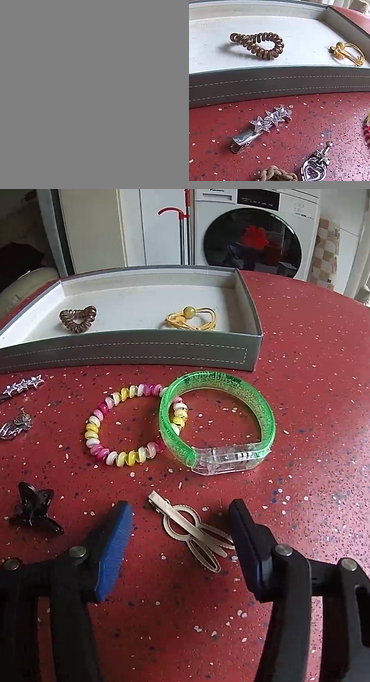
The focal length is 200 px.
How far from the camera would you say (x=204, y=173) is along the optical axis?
11.8cm

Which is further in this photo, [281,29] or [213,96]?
[281,29]

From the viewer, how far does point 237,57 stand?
222 millimetres

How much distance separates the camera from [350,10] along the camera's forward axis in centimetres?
55.1

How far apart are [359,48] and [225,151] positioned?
28.9 cm

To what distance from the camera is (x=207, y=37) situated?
0.820 ft

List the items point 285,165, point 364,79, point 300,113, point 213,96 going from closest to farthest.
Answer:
point 285,165
point 213,96
point 300,113
point 364,79

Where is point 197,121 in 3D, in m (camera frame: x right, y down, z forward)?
(-0.065, 0.024, 0.149)

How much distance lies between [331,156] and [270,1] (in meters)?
0.282

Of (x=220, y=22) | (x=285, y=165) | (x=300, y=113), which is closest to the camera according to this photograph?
(x=285, y=165)

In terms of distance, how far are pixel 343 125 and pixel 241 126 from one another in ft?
0.313

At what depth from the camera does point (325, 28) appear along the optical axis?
356mm

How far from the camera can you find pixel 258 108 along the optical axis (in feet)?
0.567

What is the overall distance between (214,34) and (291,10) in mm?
167

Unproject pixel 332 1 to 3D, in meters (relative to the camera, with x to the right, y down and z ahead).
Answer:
(0.457, -0.721, 1.471)

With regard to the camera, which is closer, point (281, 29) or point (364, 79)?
point (364, 79)

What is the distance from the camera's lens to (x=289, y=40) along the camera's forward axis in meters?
0.278

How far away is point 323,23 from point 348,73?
211 millimetres

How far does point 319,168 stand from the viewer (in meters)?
0.136

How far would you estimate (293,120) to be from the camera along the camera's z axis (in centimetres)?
17.1

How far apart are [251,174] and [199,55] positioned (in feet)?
0.501

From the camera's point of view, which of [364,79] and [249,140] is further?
[364,79]

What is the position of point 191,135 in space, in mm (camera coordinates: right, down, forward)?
(-66, 33, 138)
